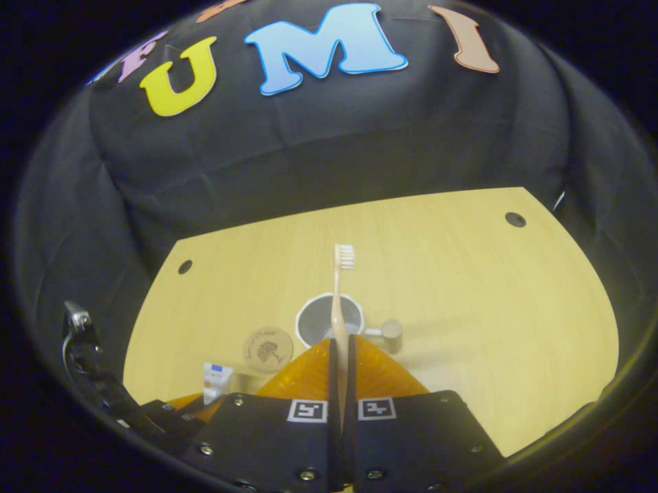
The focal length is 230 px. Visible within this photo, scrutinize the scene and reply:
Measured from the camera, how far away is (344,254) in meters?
0.174

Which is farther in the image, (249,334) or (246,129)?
(246,129)

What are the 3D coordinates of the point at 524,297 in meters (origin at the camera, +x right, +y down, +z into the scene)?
(0.321, 0.094, 0.245)

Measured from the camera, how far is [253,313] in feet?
1.161

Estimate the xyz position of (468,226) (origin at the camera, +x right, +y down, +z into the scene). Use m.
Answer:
(0.291, -0.049, 0.393)

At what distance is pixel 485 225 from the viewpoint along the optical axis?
384 millimetres

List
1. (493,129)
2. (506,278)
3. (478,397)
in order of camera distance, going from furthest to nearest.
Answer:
1. (493,129)
2. (506,278)
3. (478,397)

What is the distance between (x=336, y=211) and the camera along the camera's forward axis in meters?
0.529

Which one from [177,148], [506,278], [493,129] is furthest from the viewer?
[177,148]

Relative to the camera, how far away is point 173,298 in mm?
423

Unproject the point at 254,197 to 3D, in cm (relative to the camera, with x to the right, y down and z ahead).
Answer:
(-22.0, -16.4, 60.9)

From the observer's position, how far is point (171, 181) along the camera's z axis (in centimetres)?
57.4

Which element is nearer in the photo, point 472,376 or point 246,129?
point 472,376

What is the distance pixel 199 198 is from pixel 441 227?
0.705m

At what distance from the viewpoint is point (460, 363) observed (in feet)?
0.714

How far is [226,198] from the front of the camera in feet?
2.022

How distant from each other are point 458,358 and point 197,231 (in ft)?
2.824

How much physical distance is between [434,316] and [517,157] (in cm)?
60.9

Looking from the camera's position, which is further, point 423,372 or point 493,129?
point 493,129

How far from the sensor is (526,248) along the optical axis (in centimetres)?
30.8

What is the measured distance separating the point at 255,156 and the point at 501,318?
672 millimetres

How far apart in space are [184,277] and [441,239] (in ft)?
1.991

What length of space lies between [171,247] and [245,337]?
0.744 meters
